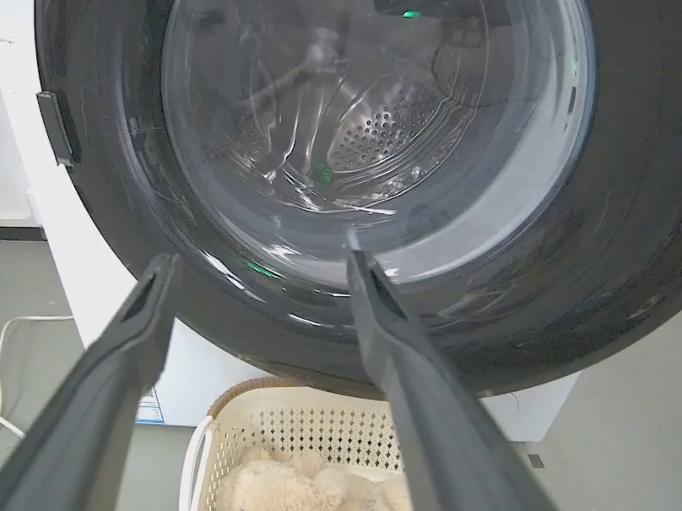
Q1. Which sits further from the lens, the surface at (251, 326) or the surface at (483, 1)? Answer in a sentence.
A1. I think the surface at (251, 326).

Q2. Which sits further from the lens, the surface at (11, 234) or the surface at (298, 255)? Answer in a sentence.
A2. I think the surface at (11, 234).

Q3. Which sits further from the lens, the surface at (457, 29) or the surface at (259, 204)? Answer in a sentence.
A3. I think the surface at (259, 204).

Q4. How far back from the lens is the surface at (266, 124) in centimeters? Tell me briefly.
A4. Depth: 38.8 cm.

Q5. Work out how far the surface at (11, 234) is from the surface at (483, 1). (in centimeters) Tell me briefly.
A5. Approximately 122.4 cm.

